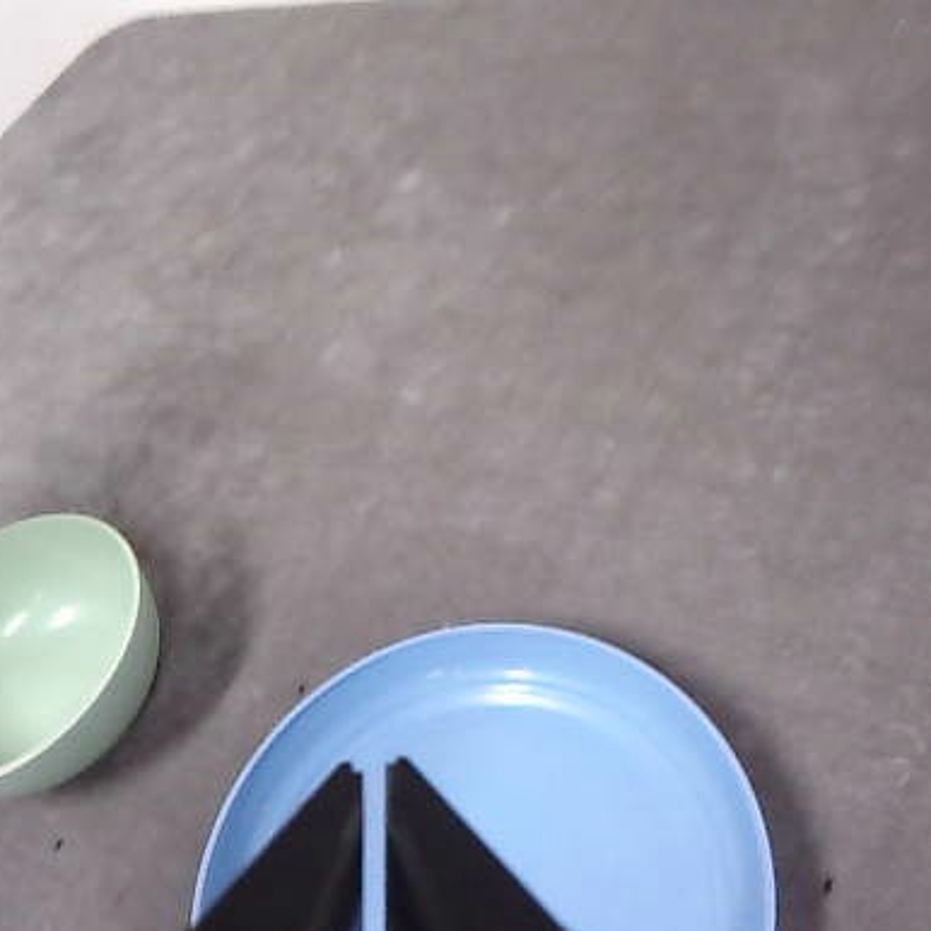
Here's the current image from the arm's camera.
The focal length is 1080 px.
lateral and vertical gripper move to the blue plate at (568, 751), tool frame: Right 7.4 centimetres; down 14.9 centimetres.
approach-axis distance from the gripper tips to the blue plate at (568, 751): 24.4 centimetres.
